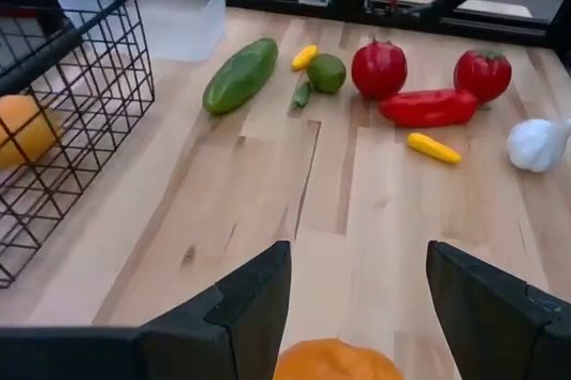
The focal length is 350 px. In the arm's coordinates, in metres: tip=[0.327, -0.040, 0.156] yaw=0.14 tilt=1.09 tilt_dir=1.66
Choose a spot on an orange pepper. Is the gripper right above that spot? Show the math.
Orange pepper: pixel (337, 363)
Where the gripper would land: (327, 364)
Error right in the image ≈ 0.006 m
Error up in the image ≈ 0.000 m
Image right, in the arm's axes = (cos(yaw), sin(yaw)) = (cos(0.14), sin(0.14)) = (0.990, 0.140)
Image up, in the arm's axes = (-sin(yaw), cos(yaw)) = (-0.140, 0.990)
Move = error right * image right + error up * image up = 0.006 * (0.990, 0.140) + 0.000 * (-0.140, 0.990) = (0.006, 0.001) m
New position = tip + move = (0.327, -0.040) + (0.006, 0.001) = (0.333, -0.039) m
Length of the move = sqrt(0.006^2 + 0.001^2) = 0.006 m
Lined up (within 0.02 m)? 0.006 < 0.02, so yes
